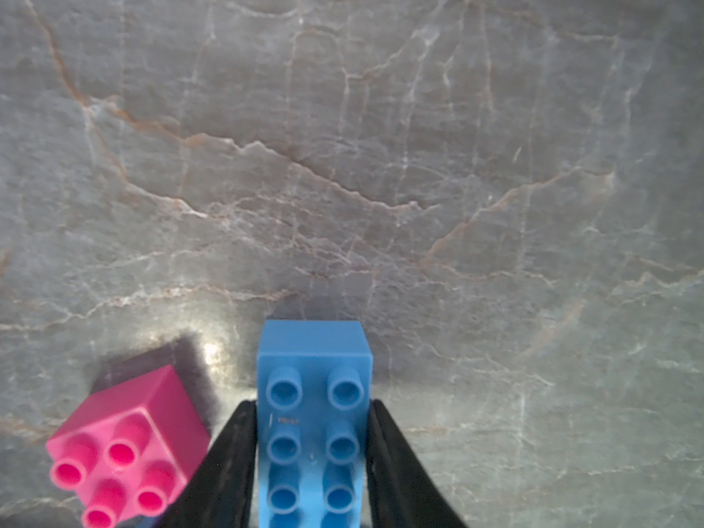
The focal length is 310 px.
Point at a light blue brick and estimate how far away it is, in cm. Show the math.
Pixel: (313, 357)
Endpoints: (258, 424), (366, 424)
Size in the image = 366 - 258 = 108 px
True size ≈ 3.0 cm
Distance = focal length · true size / size in the image = 310 · 3.0 / 108 = 8.6 cm
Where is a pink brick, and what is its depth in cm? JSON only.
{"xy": [127, 449], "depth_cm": 8.6}
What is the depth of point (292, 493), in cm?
8.6
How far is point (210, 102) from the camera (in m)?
0.084
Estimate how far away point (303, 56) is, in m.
0.083
